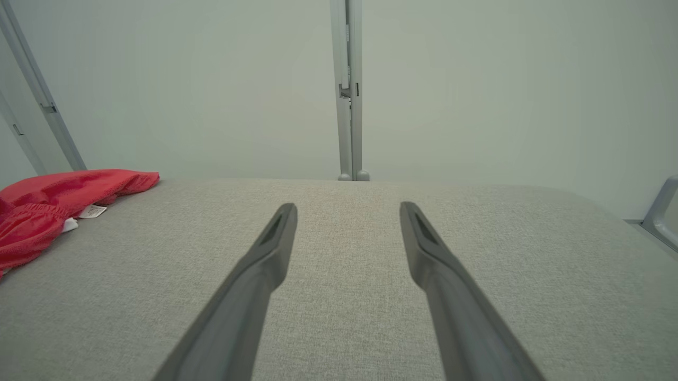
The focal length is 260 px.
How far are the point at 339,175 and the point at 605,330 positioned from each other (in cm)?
65.1

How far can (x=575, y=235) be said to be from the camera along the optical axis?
0.310 metres

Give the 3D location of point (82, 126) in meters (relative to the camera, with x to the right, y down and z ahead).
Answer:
(-0.838, -0.203, 0.811)

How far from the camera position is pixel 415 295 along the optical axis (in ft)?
0.781

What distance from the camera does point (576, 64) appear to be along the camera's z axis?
1.983 feet

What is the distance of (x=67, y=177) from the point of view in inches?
15.05

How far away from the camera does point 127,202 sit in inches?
16.52

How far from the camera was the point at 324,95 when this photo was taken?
69.1 cm

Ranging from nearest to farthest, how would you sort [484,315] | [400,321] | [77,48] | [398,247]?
[484,315] → [400,321] → [398,247] → [77,48]

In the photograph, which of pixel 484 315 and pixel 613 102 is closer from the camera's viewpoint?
pixel 484 315

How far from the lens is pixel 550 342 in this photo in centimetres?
19.7

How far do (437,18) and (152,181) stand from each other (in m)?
0.703

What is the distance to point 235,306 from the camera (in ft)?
0.208

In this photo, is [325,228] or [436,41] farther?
[436,41]

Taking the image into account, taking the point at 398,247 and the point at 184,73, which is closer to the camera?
the point at 398,247

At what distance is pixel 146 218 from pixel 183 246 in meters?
0.113

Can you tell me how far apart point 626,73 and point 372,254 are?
81.6 cm

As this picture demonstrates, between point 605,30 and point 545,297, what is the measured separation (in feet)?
2.345

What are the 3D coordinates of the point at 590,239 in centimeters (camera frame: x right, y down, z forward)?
(30.3, 6.2, 30.3)

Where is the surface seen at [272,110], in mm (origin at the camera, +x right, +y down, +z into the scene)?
(-187, -218, 724)

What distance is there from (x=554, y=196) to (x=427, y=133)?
36.9cm

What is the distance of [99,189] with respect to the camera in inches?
15.84

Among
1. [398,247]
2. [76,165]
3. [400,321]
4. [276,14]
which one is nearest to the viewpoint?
[400,321]
